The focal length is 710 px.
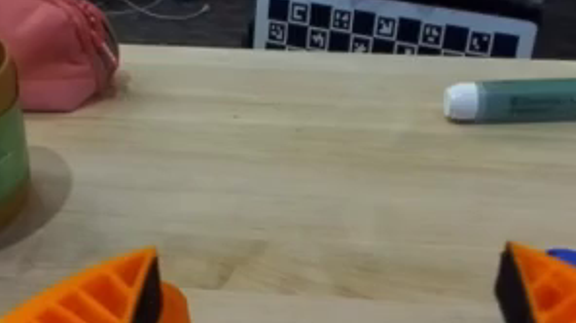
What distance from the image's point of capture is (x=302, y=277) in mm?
413

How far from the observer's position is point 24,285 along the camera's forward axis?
16.34 inches

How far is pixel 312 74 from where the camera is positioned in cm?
62.6

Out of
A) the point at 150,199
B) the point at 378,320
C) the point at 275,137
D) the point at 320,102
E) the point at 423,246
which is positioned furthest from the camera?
the point at 320,102

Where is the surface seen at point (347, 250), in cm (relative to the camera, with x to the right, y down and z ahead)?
(3.6, 5.5, 43.3)

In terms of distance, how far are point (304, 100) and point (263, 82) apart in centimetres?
4.7

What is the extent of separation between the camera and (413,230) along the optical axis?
44.6cm

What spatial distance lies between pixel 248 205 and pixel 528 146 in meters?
0.214

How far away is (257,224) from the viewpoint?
1.497 feet

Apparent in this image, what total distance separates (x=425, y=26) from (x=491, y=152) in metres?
1.055

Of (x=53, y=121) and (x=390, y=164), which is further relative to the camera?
(x=53, y=121)

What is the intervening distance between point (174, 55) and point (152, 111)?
0.332ft

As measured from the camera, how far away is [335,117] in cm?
56.5

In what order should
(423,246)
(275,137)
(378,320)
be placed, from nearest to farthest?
(378,320), (423,246), (275,137)

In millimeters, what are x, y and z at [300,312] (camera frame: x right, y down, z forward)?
(7, 84, 390)

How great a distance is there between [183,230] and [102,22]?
0.214 metres

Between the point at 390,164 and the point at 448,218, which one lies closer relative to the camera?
the point at 448,218

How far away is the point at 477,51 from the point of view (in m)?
1.498

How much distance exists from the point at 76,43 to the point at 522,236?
360 millimetres

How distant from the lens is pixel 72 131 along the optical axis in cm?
55.8

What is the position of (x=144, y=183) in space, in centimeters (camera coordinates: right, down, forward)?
(-9.8, 1.6, 49.7)

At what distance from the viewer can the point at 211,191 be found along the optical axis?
48.6 centimetres

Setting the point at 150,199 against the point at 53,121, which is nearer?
the point at 150,199
